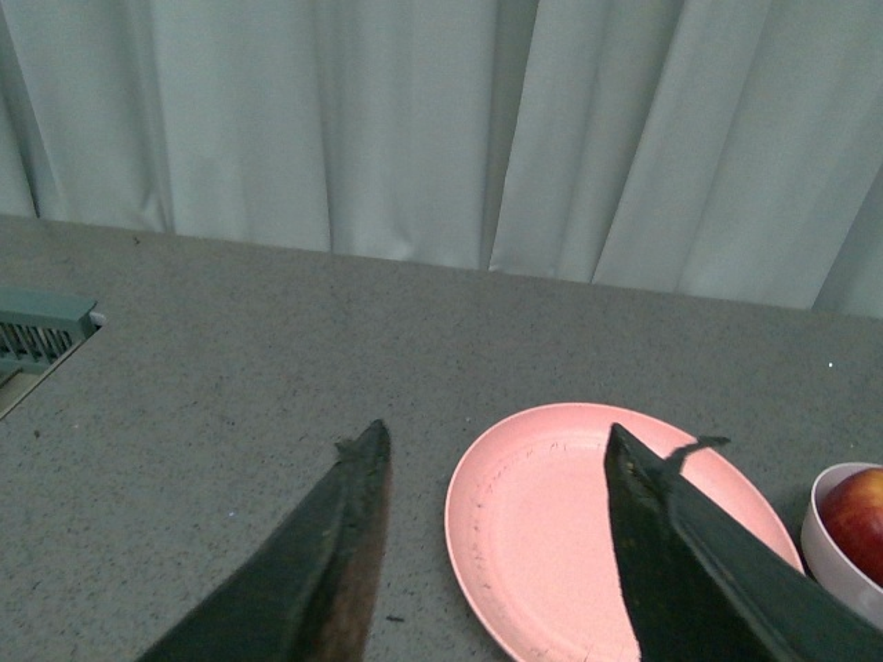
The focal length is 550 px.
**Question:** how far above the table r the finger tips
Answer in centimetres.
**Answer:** 25.9

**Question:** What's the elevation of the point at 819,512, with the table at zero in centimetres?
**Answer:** 3.5

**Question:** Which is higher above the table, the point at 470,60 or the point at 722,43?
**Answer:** point at 722,43

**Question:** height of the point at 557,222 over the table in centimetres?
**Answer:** 7.4

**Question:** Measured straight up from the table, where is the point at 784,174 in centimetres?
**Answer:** 15.6

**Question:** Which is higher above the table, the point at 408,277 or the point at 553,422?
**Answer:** point at 553,422

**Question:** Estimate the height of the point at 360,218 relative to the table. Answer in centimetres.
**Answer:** 4.5

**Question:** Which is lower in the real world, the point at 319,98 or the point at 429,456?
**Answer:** point at 429,456

